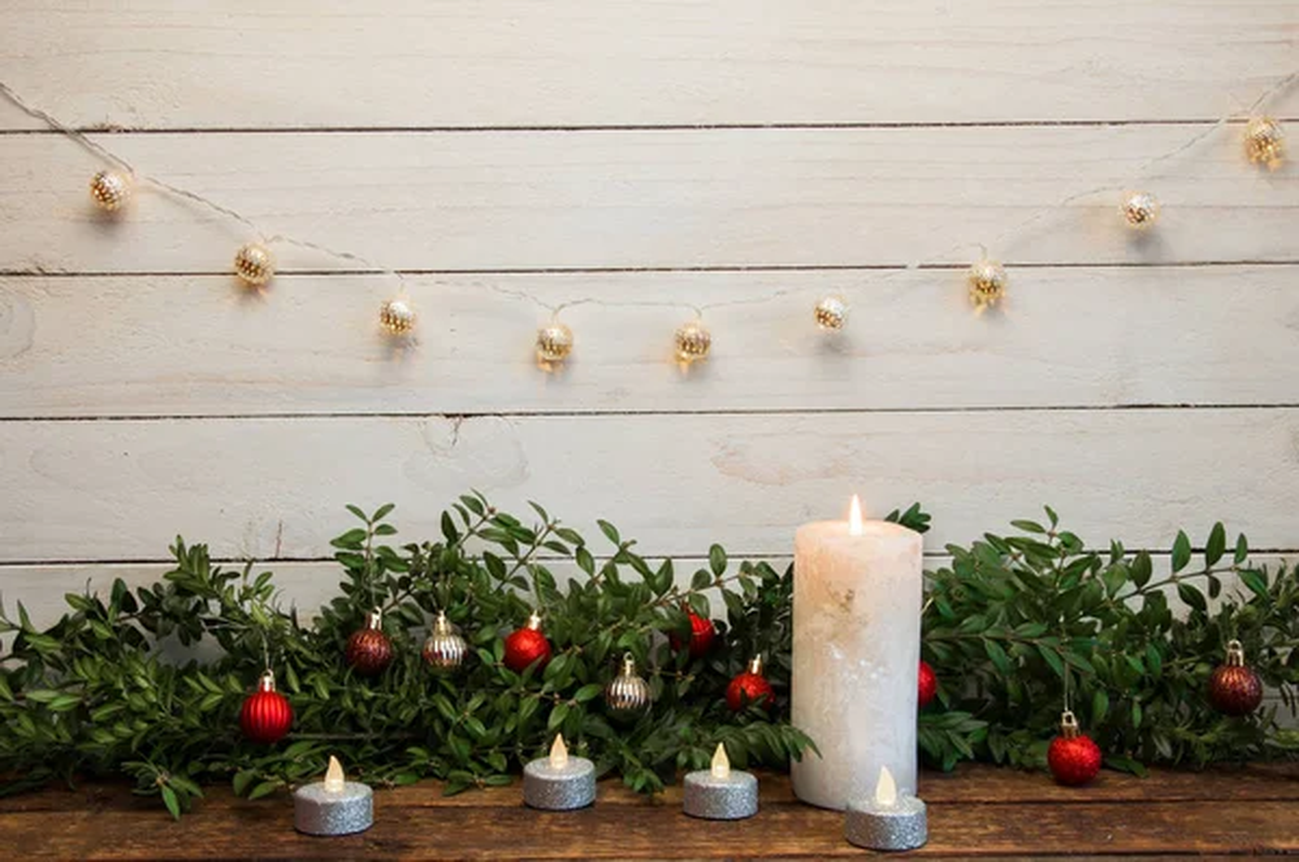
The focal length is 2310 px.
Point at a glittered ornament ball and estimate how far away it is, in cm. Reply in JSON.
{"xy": [1072, 754], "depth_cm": 119.8}
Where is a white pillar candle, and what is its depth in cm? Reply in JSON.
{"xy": [856, 655], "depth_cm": 116.9}
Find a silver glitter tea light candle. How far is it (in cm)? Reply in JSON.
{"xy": [888, 819], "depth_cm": 111.2}
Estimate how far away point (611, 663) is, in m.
1.258
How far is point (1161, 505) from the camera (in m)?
1.360
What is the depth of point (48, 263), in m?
1.328
